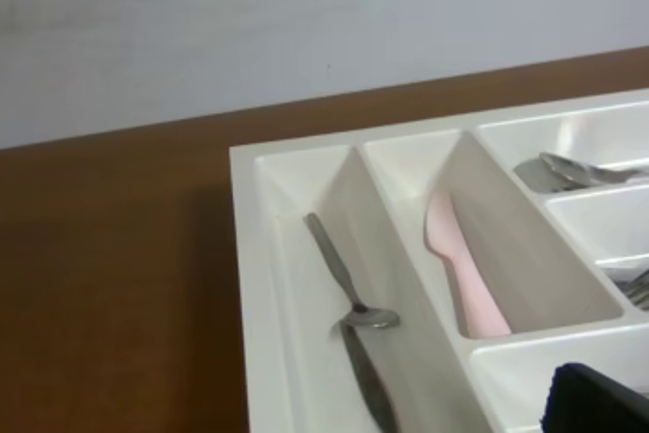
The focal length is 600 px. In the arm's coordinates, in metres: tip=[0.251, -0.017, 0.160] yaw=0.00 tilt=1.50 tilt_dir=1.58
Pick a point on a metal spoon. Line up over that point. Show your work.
Metal spoon: pixel (367, 316)
Going straight down, the gripper lands: below the picture
Error right in the picture ~ 0.039 m
Error up in the picture ~ 0.191 m
Picture right, in the arm's axes = (cos(yaw), sin(yaw)) = (cos(0.00), sin(0.00)) = (1.000, 0.000)
Picture up, in the arm's axes = (-sin(yaw), cos(yaw)) = (0.000, 1.000)
Move = error right * picture right + error up * picture up = 0.039 * (1.000, 0.000) + 0.191 * (0.000, 1.000) = (0.039, 0.191) m
Goal = tip + move = (0.251, -0.017) + (0.039, 0.191) = (0.290, 0.174) m
Distance to move = sqrt(0.039**2 + 0.191**2) = 0.195 m
Lined up before the move (within 0.02 m)? 0.195 >= 0.02, so no
